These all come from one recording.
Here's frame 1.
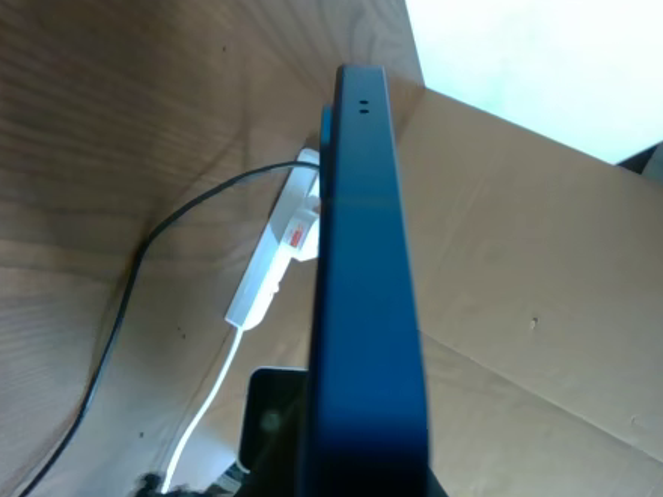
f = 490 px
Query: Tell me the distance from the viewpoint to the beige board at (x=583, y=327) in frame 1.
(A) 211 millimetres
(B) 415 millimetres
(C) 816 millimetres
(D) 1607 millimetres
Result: (C)
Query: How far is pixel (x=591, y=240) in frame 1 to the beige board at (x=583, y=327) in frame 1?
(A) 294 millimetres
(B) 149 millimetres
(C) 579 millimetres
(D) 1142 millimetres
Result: (B)
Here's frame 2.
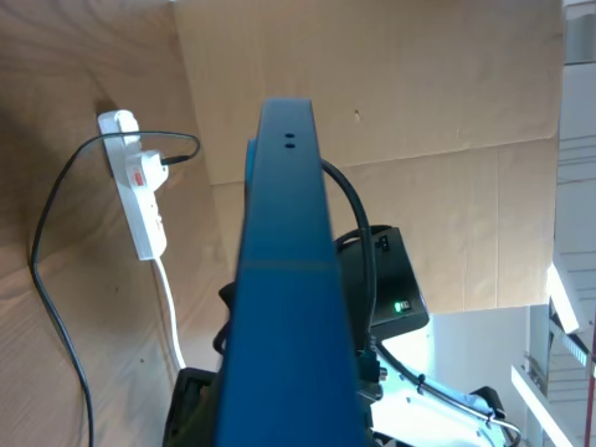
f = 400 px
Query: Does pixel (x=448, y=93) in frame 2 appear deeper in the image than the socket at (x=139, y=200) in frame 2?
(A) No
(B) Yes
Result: (B)
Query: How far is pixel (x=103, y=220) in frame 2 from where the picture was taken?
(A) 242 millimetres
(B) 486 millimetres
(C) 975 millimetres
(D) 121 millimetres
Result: (B)
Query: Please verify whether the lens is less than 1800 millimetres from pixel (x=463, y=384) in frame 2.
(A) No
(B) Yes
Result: (A)
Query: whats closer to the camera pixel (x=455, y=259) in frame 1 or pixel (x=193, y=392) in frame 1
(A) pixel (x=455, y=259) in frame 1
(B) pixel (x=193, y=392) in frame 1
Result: (B)
